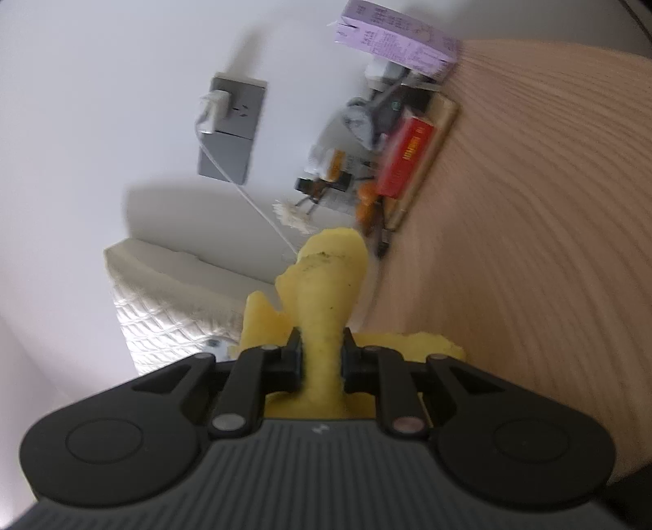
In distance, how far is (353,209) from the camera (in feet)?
1.49

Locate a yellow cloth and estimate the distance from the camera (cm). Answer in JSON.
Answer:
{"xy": [326, 293], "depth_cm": 12.3}

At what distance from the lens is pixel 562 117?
0.09 meters

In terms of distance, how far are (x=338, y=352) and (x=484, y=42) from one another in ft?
0.86

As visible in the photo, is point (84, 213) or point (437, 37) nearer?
point (437, 37)

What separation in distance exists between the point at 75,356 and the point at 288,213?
5.269 ft

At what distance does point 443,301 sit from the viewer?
0.17 m

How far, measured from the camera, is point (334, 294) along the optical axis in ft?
0.40

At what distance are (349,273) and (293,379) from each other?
0.203ft

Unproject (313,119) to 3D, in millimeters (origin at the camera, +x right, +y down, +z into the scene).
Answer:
(-7, -208, 412)

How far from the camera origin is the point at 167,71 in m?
0.37

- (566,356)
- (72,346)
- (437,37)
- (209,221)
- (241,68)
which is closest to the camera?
(566,356)

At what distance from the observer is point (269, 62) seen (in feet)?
1.18

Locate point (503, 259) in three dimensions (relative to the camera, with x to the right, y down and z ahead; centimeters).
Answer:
(8.8, -0.1, 12.6)

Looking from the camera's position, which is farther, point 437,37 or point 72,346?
point 72,346

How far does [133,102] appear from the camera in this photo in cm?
40.0

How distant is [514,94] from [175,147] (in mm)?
491

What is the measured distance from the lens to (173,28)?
0.32 metres
